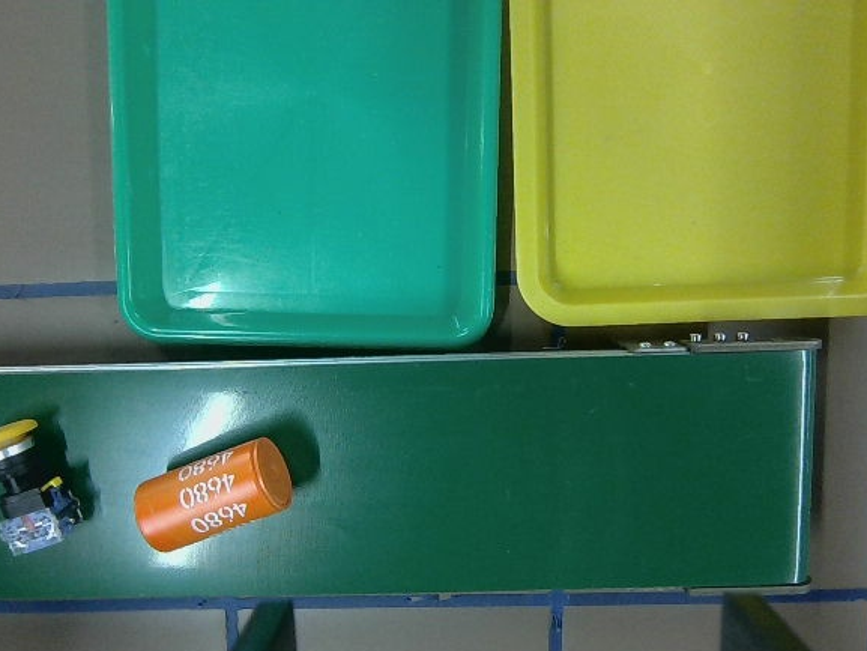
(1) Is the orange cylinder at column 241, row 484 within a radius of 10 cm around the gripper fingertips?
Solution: No.
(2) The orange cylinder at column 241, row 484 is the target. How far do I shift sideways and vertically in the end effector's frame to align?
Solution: Left 13.6 cm and down 4.2 cm.
